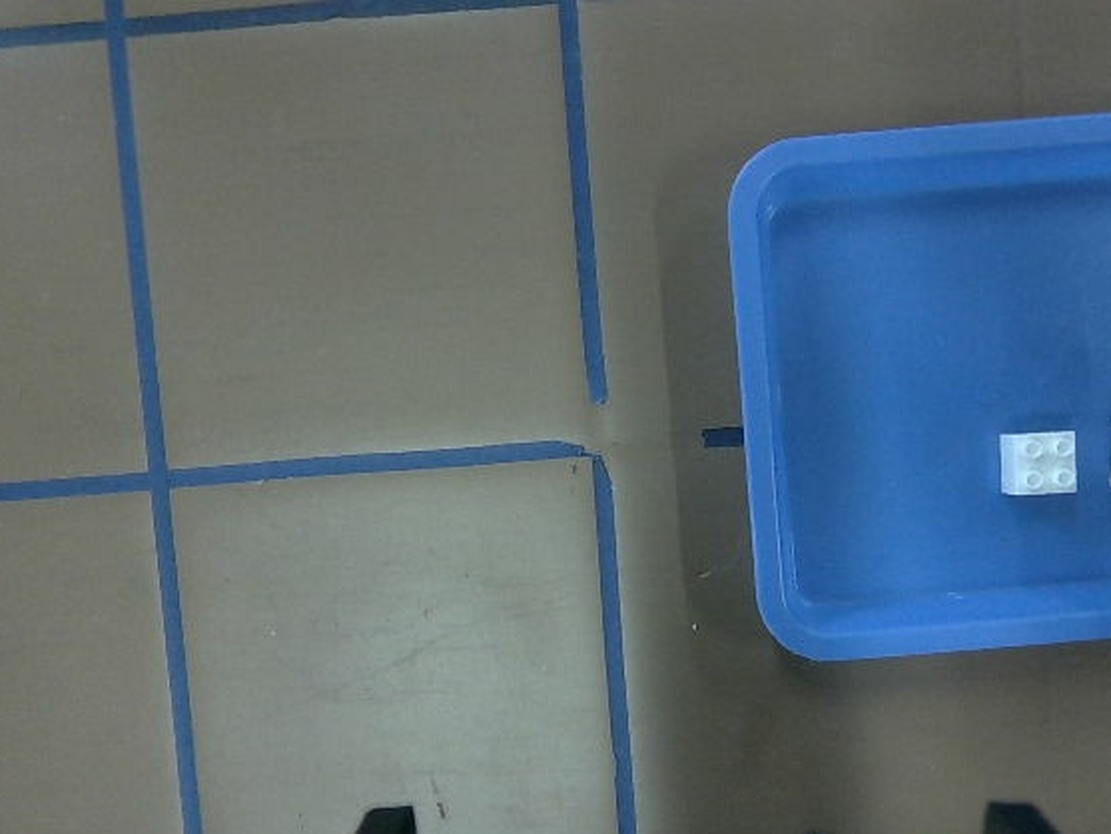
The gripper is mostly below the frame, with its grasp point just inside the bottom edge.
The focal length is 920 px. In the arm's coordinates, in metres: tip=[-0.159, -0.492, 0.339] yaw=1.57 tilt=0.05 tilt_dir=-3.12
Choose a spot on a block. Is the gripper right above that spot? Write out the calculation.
Block: at (1038, 459)
Where the gripper would land: (657, 552)
Gap right in the image ~ 0.199 m
Gap up in the image ~ 0.050 m
Image right, in the arm's axes = (cos(yaw), sin(yaw)) = (cos(1.57), sin(1.57)) = (0.001, 1.000)
Image up, in the arm's axes = (-sin(yaw), cos(yaw)) = (-1.000, 0.001)
Move = gap right * image right + gap up * image up = 0.199 * (0.001, 1.000) + 0.050 * (-1.000, 0.001) = (-0.050, 0.199) m
Goal = tip + move = (-0.159, -0.492) + (-0.050, 0.199) = (-0.209, -0.293) m
Length of the move = sqrt((-0.050)**2 + 0.199**2) = 0.205 m
Lined up (within 0.02 m)? 0.205 >= 0.02, so no
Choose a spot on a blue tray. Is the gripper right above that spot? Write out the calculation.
Blue tray: at (950, 288)
Where the gripper would land: (657, 552)
Gap right in the image ~ 0.159 m
Gap up in the image ~ 0.142 m
Image right, in the arm's axes = (cos(yaw), sin(yaw)) = (cos(1.57), sin(1.57)) = (0.001, 1.000)
Image up, in the arm's axes = (-sin(yaw), cos(yaw)) = (-1.000, 0.001)
Move = gap right * image right + gap up * image up = 0.159 * (0.001, 1.000) + 0.142 * (-1.000, 0.001) = (-0.142, 0.159) m
Goal = tip + move = (-0.159, -0.492) + (-0.142, 0.159) = (-0.301, -0.333) m
Length of the move = sqrt((-0.142)**2 + 0.159**2) = 0.213 m
Lined up (within 0.02 m)? 0.213 >= 0.02, so no
